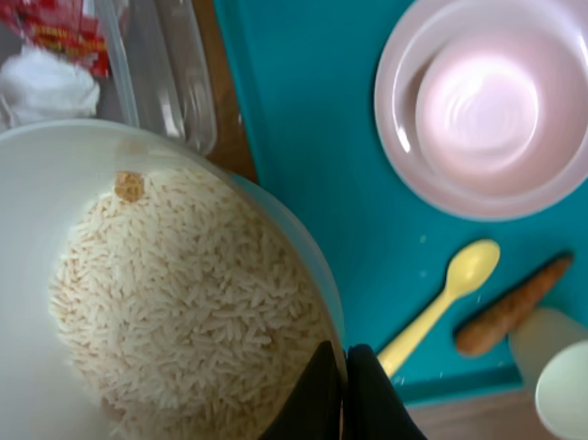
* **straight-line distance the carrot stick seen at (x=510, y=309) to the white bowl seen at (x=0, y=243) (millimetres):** 329
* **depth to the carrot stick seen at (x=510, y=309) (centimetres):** 33.2
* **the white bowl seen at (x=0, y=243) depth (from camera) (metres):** 0.106
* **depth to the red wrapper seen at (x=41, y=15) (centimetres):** 30.5
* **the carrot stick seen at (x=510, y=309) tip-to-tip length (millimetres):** 117
